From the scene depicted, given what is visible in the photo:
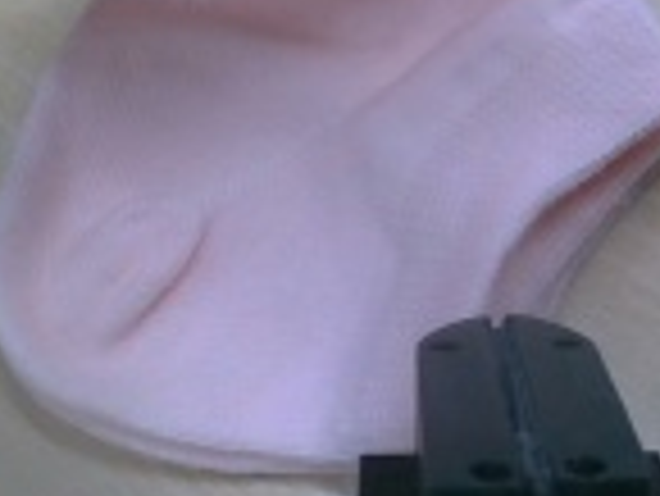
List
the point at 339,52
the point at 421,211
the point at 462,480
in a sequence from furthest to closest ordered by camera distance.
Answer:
the point at 339,52 > the point at 421,211 > the point at 462,480

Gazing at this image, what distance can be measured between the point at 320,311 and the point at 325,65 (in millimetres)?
50

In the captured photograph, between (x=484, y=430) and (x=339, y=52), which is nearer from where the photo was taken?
(x=484, y=430)

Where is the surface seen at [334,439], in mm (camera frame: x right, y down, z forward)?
(1, 20, 105)

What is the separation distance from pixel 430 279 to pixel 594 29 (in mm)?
48

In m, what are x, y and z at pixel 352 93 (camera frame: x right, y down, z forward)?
(0.004, -0.022, 0.148)

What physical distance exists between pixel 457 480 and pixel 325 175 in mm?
70

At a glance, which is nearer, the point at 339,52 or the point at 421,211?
the point at 421,211

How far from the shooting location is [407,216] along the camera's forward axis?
4.85 inches

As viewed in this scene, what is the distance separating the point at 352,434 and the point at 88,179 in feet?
0.22

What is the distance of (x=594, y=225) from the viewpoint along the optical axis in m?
0.13

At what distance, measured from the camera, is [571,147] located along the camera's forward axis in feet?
0.40

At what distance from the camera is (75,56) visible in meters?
0.17

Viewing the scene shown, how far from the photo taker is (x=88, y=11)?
17.1 cm

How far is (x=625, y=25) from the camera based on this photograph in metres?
0.14

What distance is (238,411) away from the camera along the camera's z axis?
0.11 m

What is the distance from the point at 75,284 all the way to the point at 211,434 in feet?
0.10

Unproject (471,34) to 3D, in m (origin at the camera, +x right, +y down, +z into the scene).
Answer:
(0.021, -0.031, 0.149)

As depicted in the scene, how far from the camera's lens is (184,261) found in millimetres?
133

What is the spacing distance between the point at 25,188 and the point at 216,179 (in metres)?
0.03

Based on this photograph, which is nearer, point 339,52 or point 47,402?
point 47,402

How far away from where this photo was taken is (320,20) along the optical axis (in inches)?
6.28

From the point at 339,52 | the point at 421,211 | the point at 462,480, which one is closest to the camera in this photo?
the point at 462,480
